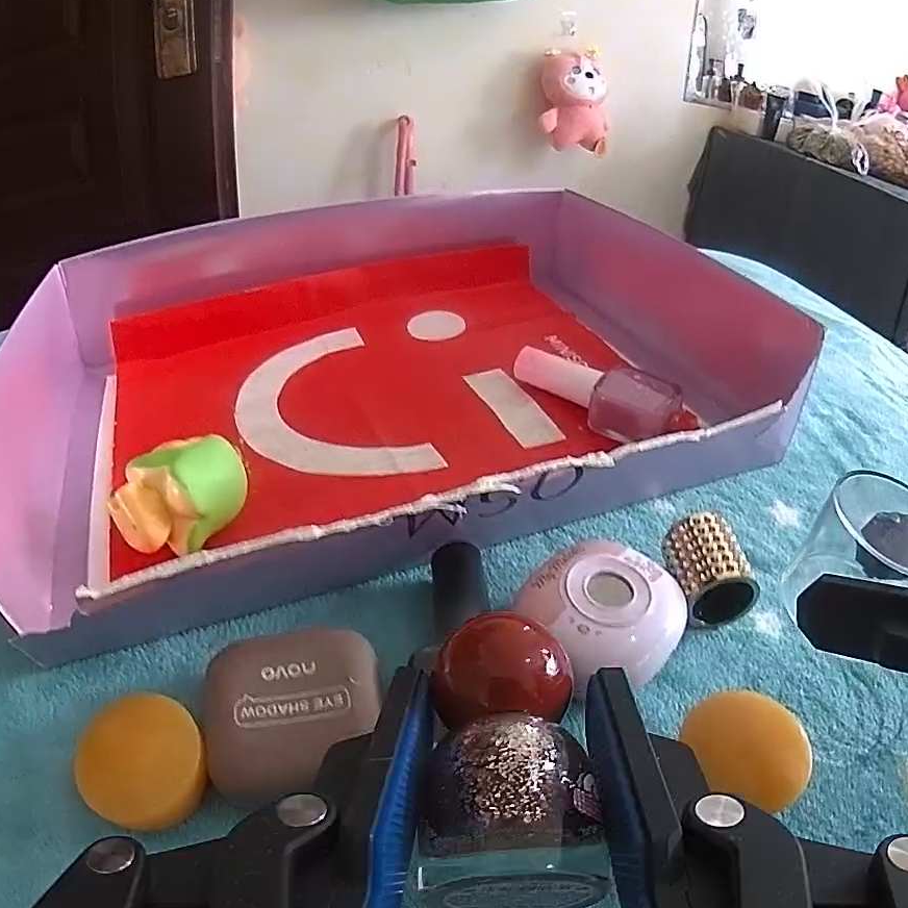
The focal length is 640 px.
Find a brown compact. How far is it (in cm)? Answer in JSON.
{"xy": [282, 698], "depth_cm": 14.9}
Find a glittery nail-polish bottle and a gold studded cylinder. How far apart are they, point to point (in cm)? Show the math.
Glittery nail-polish bottle: pixel (508, 792), depth ≈ 8.9 cm
Gold studded cylinder: pixel (705, 557), depth ≈ 19.2 cm
Difference in the image plane ≈ 6.8 cm
Depth difference = 19.2 - 8.9 = 10.3 cm
Total distance = √(difference in the image plane² + depth difference²) = √(6.8² + 10.3²) = 12.3 cm
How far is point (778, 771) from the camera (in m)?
0.142
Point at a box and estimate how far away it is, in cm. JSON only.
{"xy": [22, 486], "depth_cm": 18.2}
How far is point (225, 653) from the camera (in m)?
0.158
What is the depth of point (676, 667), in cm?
18.7
